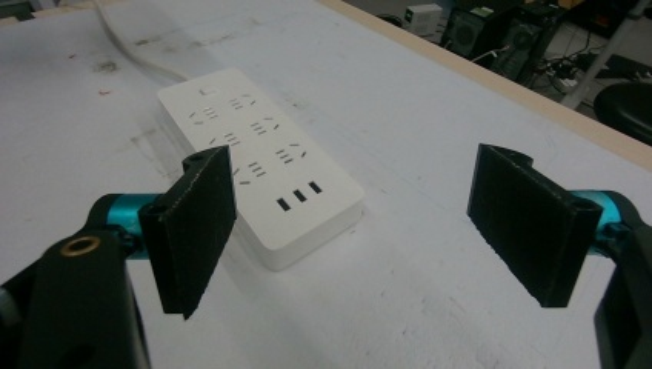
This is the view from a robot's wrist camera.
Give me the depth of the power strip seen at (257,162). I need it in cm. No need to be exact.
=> Its depth is about 26 centimeters.
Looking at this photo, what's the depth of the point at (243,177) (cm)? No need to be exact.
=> 25 centimeters or so.
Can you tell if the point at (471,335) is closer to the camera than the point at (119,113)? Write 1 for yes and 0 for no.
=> 1
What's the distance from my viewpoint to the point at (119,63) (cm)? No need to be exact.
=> It's 40 centimeters away.
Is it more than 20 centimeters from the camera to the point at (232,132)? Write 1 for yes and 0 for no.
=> 1
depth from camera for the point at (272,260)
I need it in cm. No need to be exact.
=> Maybe 22 centimeters.
